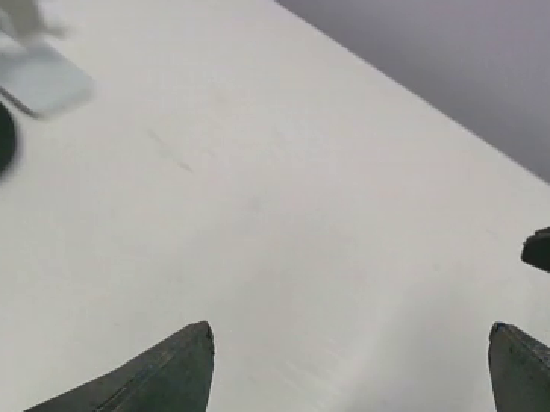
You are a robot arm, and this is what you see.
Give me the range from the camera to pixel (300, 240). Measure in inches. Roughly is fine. It's 20 inches away.
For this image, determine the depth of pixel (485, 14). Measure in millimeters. The depth is 667 millimeters.
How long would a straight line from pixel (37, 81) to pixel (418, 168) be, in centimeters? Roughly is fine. Around 36 centimeters, point to point.
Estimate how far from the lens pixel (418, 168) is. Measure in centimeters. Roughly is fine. Pixel (418, 168) sits about 62 centimeters away.
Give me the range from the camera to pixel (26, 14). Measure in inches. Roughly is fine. 20 inches, roughly.
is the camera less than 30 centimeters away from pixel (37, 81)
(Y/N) N.
